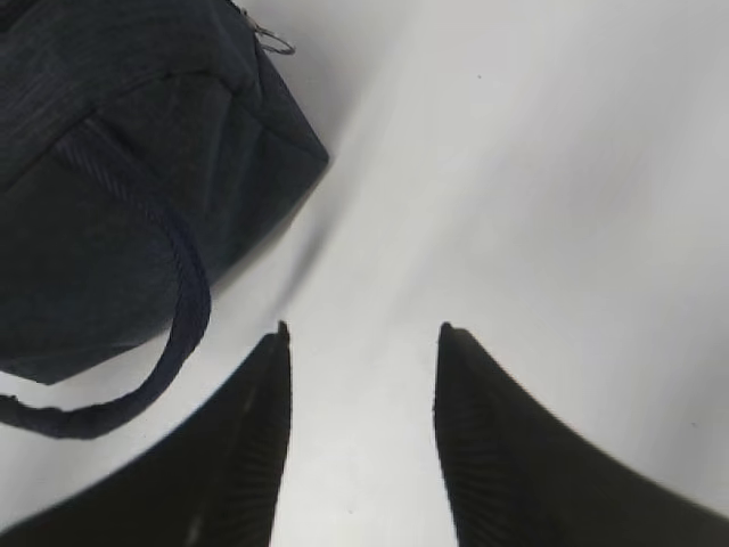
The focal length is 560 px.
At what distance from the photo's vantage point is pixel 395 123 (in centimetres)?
35.6

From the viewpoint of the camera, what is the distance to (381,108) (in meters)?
0.359

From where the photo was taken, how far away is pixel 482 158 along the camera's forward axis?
34.3cm

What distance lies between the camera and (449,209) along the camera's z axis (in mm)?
342

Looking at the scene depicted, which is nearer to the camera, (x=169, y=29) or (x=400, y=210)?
(x=169, y=29)

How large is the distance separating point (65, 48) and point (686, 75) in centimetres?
32.2

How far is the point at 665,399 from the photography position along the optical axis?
1.007 feet

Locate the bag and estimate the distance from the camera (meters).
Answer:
(115,171), 0.216 meters

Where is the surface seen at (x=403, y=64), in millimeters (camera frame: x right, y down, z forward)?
(23, -121, 361)

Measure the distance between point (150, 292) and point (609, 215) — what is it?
256 mm

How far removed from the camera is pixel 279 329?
0.350m

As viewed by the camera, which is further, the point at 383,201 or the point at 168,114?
the point at 383,201

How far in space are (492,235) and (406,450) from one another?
0.137 meters

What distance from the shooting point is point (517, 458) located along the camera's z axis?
2.90 inches

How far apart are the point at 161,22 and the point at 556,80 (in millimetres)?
232

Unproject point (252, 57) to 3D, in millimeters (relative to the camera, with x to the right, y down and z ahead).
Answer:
(-55, -93, 269)

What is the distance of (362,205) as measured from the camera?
0.352 m

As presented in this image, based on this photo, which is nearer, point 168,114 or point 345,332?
point 168,114
